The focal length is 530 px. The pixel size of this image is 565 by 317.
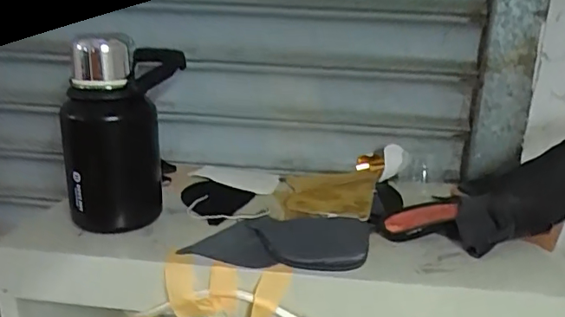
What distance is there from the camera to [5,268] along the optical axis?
56.7 cm

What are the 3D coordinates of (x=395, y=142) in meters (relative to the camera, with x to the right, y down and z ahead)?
(0.164, -0.023, 0.770)

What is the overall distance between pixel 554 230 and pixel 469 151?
0.22 m

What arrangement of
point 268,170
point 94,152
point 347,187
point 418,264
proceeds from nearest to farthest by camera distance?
point 418,264
point 94,152
point 347,187
point 268,170

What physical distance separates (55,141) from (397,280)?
56.4 cm

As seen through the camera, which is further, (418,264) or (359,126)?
(359,126)

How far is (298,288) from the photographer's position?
19.77 inches

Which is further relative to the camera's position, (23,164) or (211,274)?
(23,164)

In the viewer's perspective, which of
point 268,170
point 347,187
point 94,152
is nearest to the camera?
point 94,152

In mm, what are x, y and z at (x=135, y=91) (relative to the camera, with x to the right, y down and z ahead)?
(-154, -71, 557)

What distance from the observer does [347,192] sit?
2.281 feet

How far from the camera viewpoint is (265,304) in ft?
1.67

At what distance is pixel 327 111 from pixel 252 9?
0.18 metres

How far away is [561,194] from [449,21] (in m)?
0.26

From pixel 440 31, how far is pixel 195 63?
0.34 metres

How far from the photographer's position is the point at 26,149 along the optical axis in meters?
0.83

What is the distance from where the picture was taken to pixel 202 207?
0.66m

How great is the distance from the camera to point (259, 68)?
732mm

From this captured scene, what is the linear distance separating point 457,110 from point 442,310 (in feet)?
1.17

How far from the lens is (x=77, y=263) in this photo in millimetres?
539

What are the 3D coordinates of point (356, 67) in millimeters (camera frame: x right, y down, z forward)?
(101, -125, 724)

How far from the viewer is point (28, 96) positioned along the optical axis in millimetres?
789

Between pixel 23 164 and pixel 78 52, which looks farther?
pixel 23 164
